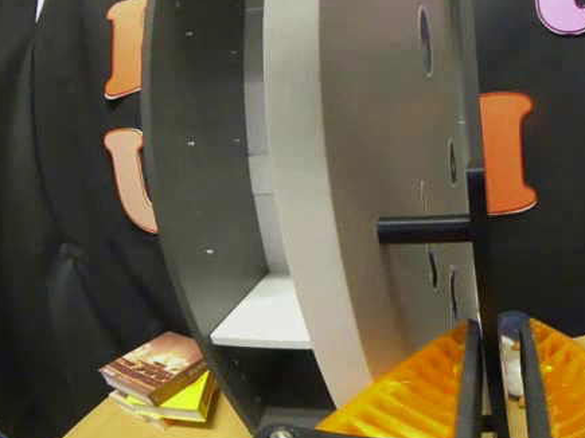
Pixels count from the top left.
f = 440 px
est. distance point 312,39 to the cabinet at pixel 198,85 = 19.4 inches.
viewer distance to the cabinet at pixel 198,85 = 22.0 inches.
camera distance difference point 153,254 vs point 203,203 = 16.6 inches.
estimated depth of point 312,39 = 4.2 inches.
